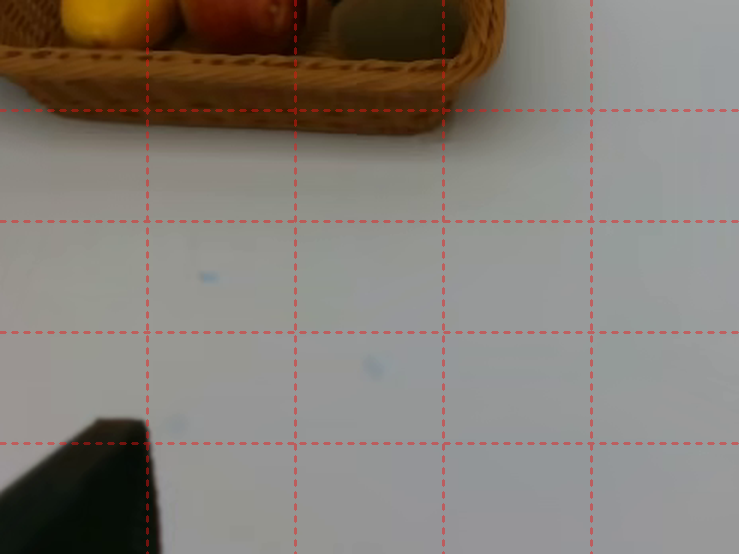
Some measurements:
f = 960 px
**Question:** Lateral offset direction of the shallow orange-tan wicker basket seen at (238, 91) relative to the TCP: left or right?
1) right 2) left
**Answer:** 2)

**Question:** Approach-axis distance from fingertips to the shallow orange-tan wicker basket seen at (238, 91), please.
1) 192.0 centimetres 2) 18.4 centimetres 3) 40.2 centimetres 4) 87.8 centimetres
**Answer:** 3)

